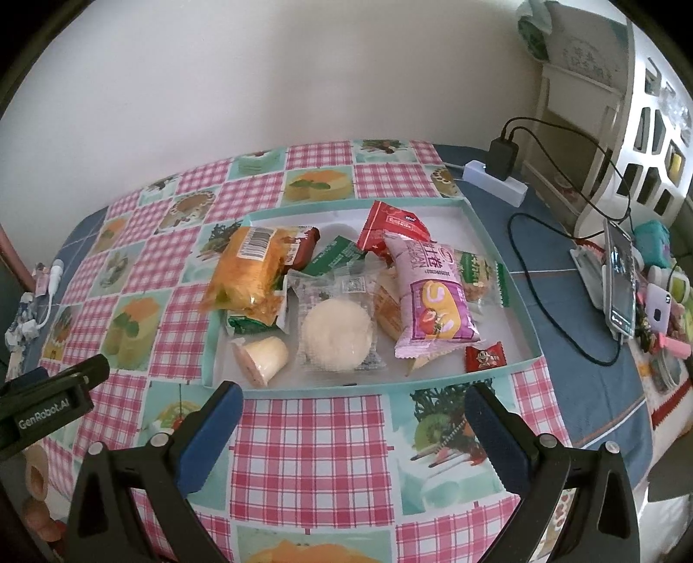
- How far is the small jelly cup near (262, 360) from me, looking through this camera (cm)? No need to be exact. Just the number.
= 20
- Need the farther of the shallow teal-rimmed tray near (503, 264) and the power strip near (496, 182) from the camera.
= power strip
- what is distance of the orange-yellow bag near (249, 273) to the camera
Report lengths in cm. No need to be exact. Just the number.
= 20
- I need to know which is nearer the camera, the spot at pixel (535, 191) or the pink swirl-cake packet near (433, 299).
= pink swirl-cake packet near (433, 299)
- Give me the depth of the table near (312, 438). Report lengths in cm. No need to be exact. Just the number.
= 19
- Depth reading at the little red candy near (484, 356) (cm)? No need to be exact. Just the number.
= 21
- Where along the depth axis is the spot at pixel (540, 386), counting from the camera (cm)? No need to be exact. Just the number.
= 20
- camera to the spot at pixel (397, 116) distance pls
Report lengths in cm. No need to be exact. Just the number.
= 45
